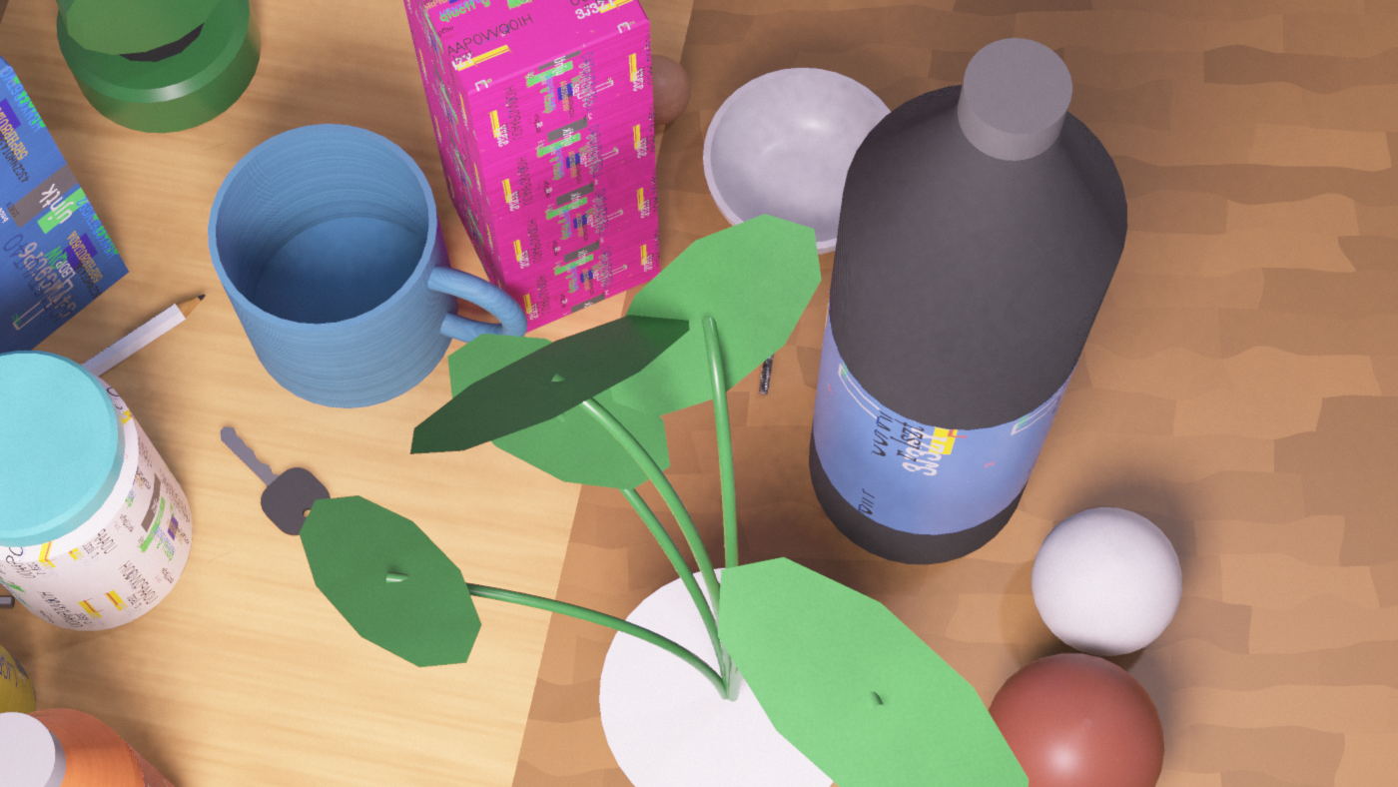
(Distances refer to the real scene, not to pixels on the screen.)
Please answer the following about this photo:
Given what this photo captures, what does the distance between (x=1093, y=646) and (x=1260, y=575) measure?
89mm

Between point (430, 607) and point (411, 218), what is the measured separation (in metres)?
0.28

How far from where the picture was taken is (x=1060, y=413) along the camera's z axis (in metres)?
0.92

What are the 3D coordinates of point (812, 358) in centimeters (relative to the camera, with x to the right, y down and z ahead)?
(4.7, -1.5, 93.1)

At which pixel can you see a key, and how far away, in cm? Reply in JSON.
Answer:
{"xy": [280, 489], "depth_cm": 90.7}

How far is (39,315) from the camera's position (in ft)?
3.00

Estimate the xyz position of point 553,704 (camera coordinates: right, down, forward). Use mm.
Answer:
(-56, 121, 879)

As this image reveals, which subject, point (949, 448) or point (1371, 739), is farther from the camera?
point (1371, 739)

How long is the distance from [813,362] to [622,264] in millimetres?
88

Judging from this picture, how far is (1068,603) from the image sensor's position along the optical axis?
2.776 feet

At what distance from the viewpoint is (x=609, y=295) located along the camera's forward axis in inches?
36.89

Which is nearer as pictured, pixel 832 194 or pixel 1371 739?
pixel 1371 739

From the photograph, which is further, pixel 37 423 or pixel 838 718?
pixel 37 423

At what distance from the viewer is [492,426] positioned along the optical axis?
58.7 cm

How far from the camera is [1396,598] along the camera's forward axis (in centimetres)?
89.4

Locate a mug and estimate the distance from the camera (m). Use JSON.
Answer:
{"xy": [340, 261], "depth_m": 0.942}

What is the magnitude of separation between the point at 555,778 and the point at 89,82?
348mm

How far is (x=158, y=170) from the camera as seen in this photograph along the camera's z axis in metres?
0.96

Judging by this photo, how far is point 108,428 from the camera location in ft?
2.60
